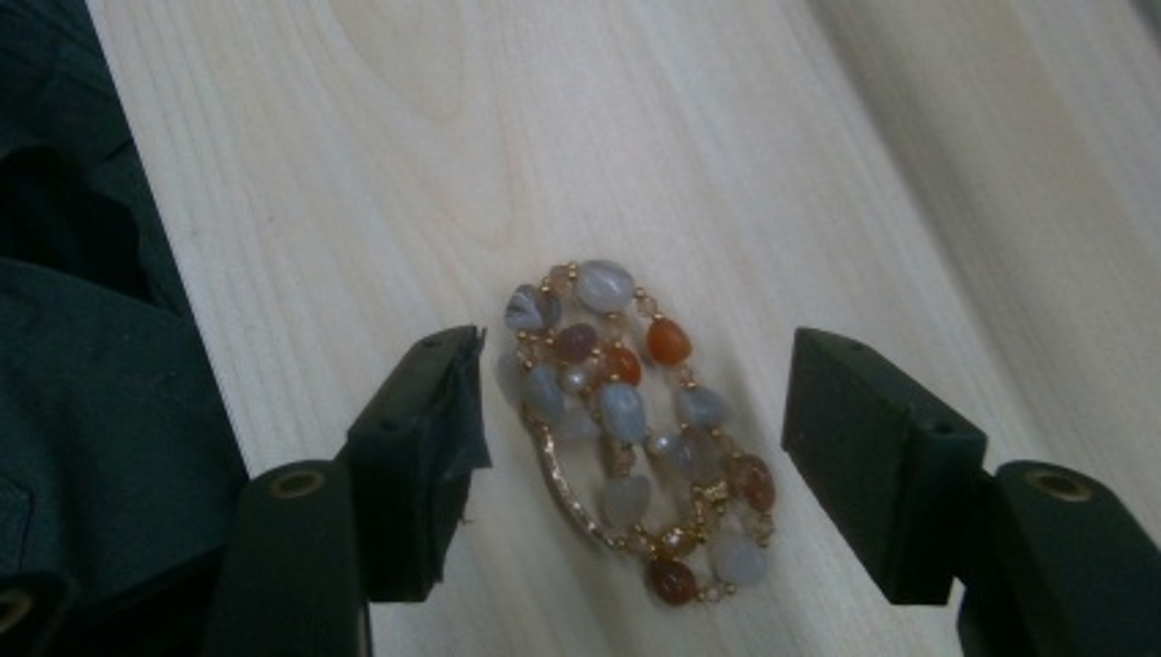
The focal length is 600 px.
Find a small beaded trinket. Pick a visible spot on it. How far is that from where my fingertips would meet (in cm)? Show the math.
Where the fingertips would meet: pixel (626, 363), depth ≈ 11.2 cm
Small beaded trinket: pixel (581, 368), depth ≈ 11.2 cm
Forward = object depth − fingertip depth = 11.2 − 11.2 = 0.0 cm
Right of the fingertips ≈ -0.8 cm
Down from the fingertips ≈ 0.1 cm
Straight-line distance = √(forward² + right² + down²) = √(0.0² + (-0.8)² + 0.1²) = 0.8 cm
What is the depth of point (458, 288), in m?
0.122
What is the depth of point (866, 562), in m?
0.076
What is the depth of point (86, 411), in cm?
17.4
